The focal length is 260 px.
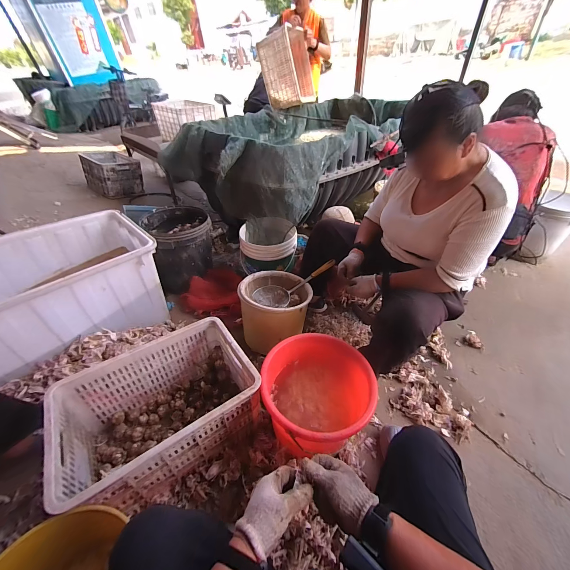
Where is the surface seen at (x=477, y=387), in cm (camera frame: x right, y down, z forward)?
(81.3, 43.5, 111.5)

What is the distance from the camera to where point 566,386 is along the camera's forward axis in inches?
44.21

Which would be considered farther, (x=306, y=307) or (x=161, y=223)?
(x=161, y=223)

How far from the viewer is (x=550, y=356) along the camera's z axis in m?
1.213

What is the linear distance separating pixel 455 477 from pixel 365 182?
194.9 cm

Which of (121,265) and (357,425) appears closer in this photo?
(357,425)

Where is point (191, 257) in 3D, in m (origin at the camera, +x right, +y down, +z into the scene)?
(-0.490, -0.146, 1.385)

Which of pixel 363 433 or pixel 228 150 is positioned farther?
pixel 228 150

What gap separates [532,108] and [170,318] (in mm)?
2043

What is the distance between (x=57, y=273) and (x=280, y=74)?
7.655ft

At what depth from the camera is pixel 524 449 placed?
94.3 cm

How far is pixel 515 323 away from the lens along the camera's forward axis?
4.550 feet

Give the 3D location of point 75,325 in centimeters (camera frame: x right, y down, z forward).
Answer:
(-78.7, 15.3, 99.1)

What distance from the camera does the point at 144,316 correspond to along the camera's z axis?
123.3 centimetres

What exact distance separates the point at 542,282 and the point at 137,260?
2276 mm

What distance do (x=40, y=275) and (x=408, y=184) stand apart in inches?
63.53

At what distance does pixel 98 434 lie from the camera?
929mm

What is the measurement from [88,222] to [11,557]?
1236 millimetres

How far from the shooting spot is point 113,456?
84.4 centimetres

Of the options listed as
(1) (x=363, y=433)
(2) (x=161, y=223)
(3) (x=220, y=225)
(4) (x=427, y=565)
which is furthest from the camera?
(3) (x=220, y=225)

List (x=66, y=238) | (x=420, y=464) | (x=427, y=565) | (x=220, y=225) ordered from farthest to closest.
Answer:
(x=220, y=225), (x=66, y=238), (x=420, y=464), (x=427, y=565)

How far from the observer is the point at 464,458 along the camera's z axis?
0.918 metres

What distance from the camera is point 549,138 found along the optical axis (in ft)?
3.773
